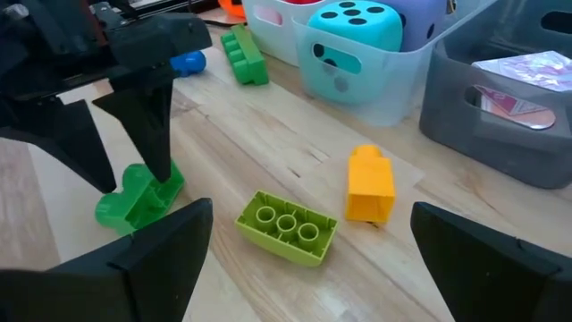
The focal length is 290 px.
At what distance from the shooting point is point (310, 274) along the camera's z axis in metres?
0.193

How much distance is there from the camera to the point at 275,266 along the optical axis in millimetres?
198

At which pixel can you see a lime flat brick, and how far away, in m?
[287, 227], 0.202 m

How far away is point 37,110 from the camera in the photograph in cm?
19.5

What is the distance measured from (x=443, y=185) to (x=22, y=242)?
334 mm

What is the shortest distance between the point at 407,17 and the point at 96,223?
1.176 feet

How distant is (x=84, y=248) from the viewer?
216 millimetres

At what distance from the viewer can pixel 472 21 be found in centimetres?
26.6

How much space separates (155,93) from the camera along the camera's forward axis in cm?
19.9

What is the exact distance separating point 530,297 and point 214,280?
17.3cm

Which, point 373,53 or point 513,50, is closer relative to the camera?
point 373,53

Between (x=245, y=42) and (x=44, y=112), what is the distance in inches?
9.91

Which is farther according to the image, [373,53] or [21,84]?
[373,53]

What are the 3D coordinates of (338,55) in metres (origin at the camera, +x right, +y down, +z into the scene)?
(0.048, -0.101, 0.273)

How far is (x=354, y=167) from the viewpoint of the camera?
8.48 inches

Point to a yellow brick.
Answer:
(369,185)

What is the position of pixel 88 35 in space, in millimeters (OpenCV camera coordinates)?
(-117, -75, 169)

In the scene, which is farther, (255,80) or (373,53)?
(255,80)

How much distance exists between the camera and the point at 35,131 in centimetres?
19.0
